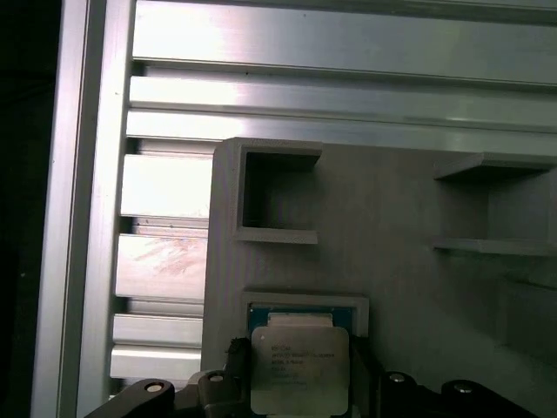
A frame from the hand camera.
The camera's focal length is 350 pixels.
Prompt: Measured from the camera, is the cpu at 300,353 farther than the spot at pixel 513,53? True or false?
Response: False

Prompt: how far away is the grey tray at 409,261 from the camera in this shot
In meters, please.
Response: 0.165

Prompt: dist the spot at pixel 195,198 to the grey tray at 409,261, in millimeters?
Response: 108

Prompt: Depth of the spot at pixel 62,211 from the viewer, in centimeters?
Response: 16.9

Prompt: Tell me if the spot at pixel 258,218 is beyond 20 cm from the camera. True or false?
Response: False

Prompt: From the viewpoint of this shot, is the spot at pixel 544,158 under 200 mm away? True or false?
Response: True

